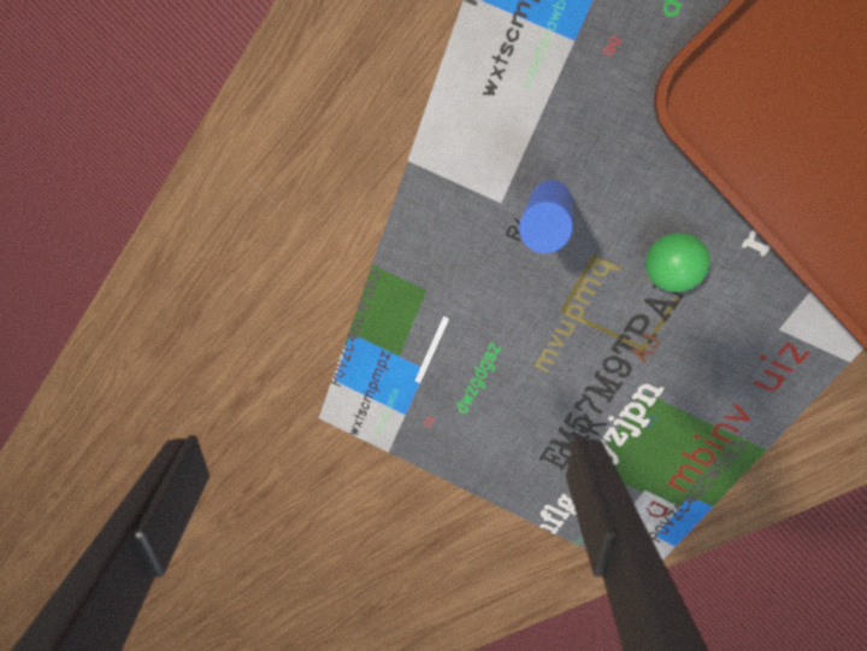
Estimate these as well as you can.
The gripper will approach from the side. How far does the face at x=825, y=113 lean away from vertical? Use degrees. 90
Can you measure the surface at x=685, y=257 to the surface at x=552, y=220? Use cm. 10
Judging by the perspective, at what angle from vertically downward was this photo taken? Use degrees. 28
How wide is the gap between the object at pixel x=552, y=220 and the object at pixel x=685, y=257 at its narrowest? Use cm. 6
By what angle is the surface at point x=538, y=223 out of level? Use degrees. 0
